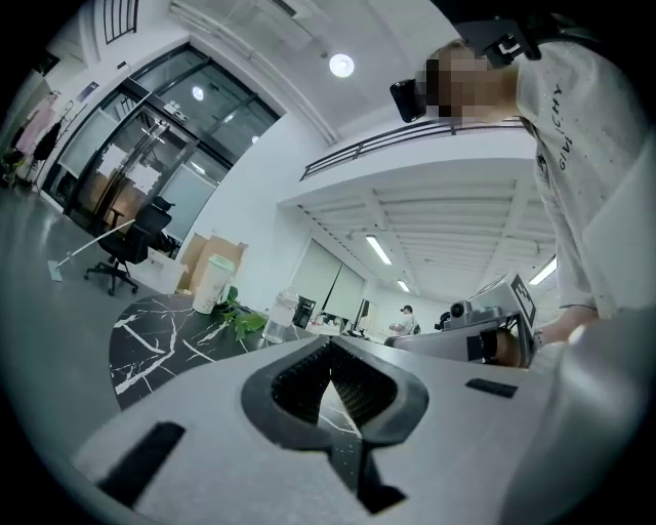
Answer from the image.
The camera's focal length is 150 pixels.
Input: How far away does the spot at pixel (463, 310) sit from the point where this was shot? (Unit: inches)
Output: 5.7 in
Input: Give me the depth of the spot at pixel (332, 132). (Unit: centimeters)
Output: 338.1 cm
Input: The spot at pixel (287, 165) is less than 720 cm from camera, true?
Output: Yes
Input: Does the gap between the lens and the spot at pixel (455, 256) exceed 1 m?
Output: Yes
